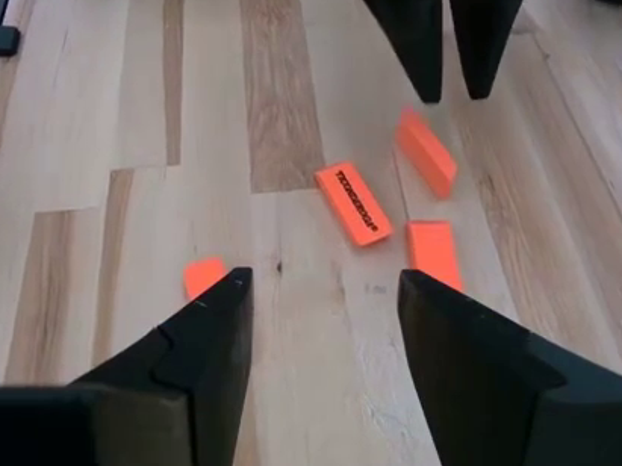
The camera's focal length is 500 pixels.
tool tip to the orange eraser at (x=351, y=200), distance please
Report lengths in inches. 7
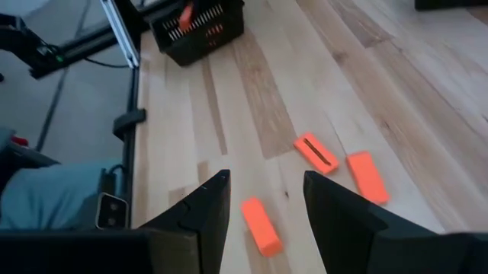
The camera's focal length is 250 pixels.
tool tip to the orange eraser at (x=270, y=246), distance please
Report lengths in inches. 6
